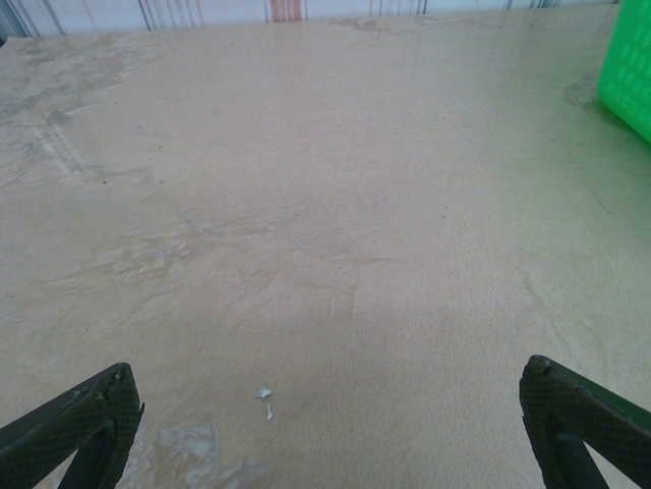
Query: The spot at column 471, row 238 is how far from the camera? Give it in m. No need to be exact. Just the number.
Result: 0.20
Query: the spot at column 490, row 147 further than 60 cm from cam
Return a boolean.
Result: false
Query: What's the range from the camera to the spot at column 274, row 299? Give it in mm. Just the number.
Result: 183
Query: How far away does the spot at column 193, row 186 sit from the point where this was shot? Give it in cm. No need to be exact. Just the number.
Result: 23
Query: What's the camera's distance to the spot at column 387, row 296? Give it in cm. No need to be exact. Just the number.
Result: 18
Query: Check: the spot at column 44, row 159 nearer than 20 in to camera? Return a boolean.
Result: true
